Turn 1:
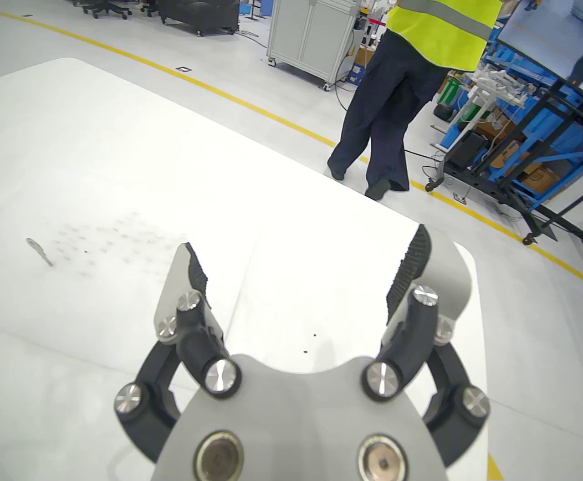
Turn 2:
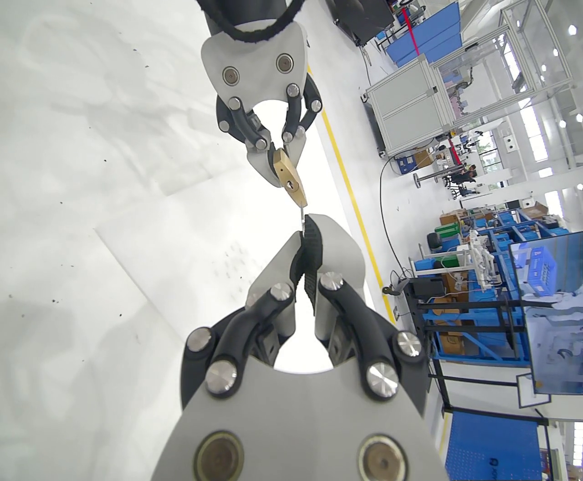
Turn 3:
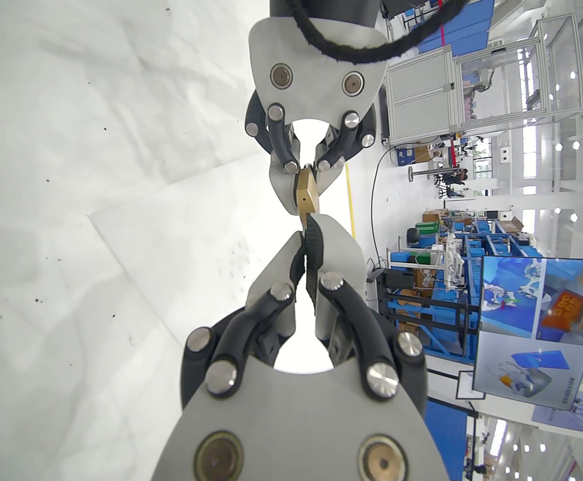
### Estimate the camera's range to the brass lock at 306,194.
roughly 0.14 m

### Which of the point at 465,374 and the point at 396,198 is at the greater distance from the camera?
the point at 396,198

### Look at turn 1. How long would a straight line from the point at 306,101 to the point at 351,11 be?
roughly 1.07 m

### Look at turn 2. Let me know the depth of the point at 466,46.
roughly 2.29 m

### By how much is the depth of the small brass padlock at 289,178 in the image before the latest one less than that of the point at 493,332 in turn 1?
0.97 m

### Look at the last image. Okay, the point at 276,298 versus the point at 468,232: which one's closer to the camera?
the point at 276,298

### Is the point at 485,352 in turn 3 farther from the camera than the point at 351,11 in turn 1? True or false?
false

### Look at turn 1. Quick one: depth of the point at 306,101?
roughly 2.45 m

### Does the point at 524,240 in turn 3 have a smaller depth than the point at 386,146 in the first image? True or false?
false

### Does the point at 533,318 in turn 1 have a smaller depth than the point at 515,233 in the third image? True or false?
true

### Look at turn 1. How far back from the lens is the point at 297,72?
roughly 3.02 m

